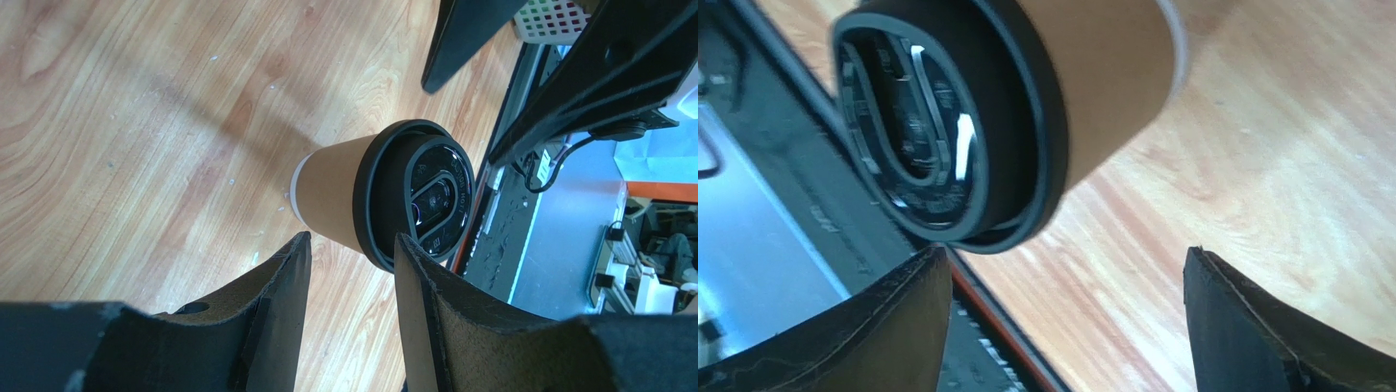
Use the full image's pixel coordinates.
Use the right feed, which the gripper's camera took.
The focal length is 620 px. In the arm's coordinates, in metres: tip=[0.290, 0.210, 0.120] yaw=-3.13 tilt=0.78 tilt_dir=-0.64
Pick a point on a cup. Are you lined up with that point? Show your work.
Cup: at (1089, 52)
Spot straight below the gripper: (1250, 135)
Offset right in the image ≈ -0.023 m
Offset up in the image ≈ 0.040 m
Image right, in the arm's axes = (cos(yaw), sin(yaw)) = (cos(-3.13), sin(-3.13)) = (-1.000, -0.012)
Image up, in the arm's axes = (-sin(yaw), cos(yaw)) = (0.012, -1.000)
Move = offset right * image right + offset up * image up = -0.023 * (-1.000, -0.012) + 0.040 * (0.012, -1.000) = (0.023, -0.040) m
New position = tip + move = (0.290, 0.210) + (0.023, -0.040) = (0.313, 0.170) m
Length of the move = sqrt(0.023^2 + (-0.040)^2) = 0.046 m
Lined up (within 0.02 m)? 0.046 >= 0.02, so no
